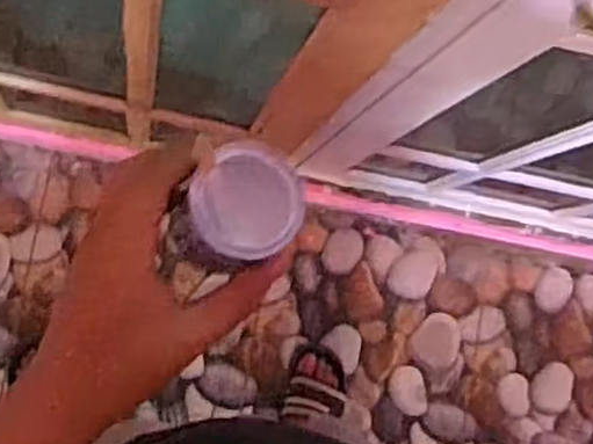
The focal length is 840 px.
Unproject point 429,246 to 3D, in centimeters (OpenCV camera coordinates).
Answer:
(24.2, 4.4, 155.8)

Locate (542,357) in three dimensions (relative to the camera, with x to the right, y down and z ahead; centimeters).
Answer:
(44.5, 24.6, 156.9)

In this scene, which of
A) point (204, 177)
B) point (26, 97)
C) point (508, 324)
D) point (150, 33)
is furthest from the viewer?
point (508, 324)

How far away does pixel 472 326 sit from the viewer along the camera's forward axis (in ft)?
5.086

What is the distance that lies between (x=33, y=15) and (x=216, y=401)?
0.739 metres

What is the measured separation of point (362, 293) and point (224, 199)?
112.5cm

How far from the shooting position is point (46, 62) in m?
1.475

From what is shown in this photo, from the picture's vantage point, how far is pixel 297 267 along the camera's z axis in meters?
1.507

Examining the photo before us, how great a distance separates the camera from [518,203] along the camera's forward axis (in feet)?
4.493

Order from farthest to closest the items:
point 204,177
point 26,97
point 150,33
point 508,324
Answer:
point 508,324 → point 26,97 → point 150,33 → point 204,177

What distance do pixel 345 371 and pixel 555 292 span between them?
414mm

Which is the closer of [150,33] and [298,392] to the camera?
[150,33]

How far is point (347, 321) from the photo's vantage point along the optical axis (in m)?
1.528

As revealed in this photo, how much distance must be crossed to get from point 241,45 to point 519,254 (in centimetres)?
63.3

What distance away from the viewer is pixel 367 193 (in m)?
1.366

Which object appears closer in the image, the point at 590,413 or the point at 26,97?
the point at 26,97

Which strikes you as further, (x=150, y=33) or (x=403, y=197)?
(x=403, y=197)

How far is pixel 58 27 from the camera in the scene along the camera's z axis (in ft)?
4.773

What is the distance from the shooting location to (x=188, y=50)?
4.652 ft

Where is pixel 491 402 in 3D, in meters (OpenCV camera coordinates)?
(0.349, 0.325, 1.547)

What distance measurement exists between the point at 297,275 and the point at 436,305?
26.2 cm

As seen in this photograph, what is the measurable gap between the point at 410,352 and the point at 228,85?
1.898ft

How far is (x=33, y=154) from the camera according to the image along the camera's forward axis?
1448 mm
